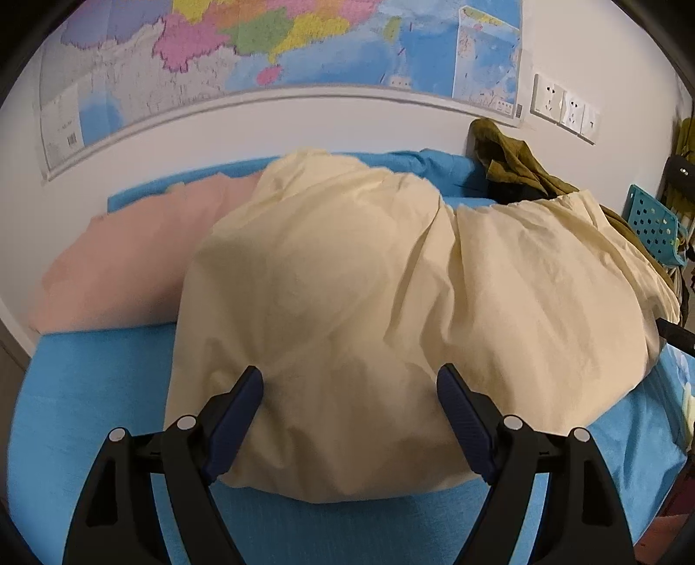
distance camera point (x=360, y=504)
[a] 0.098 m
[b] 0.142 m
a
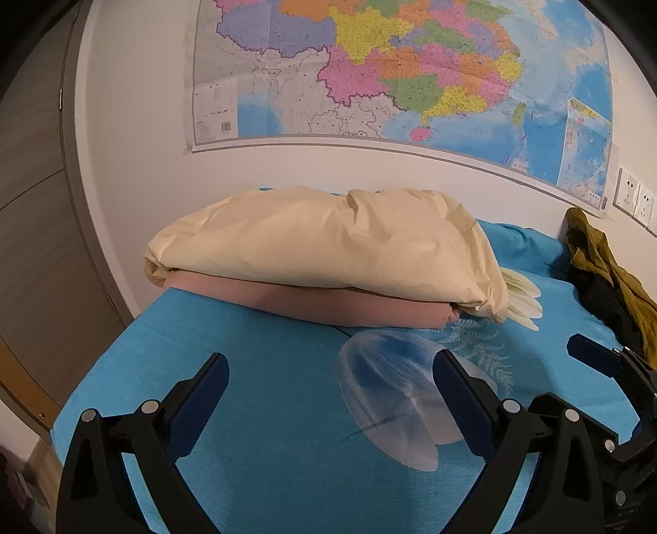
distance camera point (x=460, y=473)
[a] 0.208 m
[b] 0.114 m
b
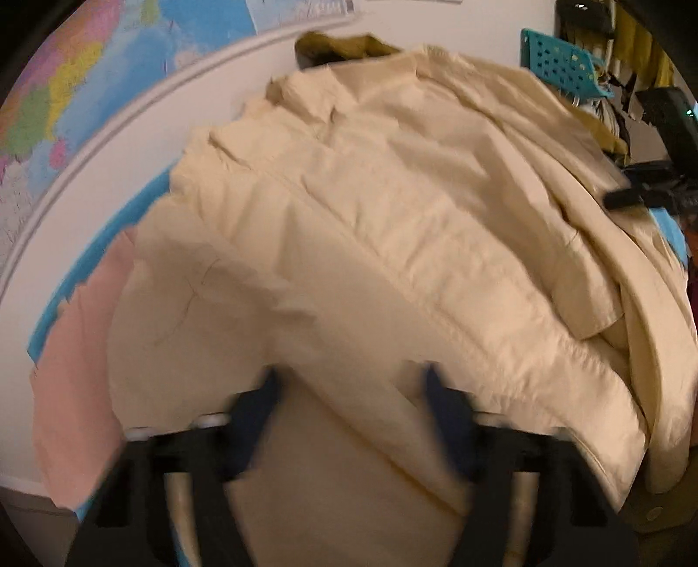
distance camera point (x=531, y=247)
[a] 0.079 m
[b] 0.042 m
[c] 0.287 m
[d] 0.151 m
d
